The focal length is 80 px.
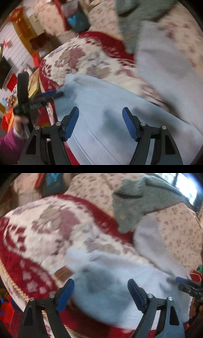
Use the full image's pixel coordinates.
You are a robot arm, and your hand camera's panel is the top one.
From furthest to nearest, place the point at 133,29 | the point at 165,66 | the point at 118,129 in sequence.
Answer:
the point at 133,29 > the point at 165,66 > the point at 118,129

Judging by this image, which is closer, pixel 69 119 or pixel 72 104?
pixel 69 119

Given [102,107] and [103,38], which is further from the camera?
[103,38]

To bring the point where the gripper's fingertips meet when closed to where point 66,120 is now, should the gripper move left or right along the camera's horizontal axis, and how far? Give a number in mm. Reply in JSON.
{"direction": "left", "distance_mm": 41}

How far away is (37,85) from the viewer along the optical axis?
0.48 m

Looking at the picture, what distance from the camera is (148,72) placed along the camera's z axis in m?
0.21

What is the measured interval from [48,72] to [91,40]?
0.31 meters

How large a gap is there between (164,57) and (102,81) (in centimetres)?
21.1

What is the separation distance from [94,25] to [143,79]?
0.64m

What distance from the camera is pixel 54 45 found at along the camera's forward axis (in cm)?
102.5

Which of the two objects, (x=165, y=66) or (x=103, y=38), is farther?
(x=103, y=38)

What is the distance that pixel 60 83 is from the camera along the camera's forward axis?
0.34 meters

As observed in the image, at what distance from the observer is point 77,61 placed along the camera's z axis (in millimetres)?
364

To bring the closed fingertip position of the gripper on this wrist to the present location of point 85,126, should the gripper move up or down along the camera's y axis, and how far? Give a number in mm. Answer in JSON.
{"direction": "down", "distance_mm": 56}

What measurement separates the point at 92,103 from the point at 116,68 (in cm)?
17.5

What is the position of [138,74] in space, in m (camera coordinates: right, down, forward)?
(0.131, -0.045, 0.242)

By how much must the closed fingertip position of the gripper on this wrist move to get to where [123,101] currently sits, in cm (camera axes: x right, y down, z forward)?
(5.1, -0.4, 4.1)

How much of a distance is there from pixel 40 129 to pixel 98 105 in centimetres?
14.5

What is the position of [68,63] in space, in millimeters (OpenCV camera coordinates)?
(-157, -117, 355)

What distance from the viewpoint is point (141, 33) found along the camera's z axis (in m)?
0.21

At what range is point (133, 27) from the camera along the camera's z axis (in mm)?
257

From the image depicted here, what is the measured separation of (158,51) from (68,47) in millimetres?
461

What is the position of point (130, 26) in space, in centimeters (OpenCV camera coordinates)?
(14.4, -29.2, 27.1)

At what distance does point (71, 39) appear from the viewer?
51.3cm

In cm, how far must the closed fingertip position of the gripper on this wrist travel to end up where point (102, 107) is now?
5.5

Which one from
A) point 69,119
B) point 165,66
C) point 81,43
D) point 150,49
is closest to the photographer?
point 69,119

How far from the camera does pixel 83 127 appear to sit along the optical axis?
165 mm
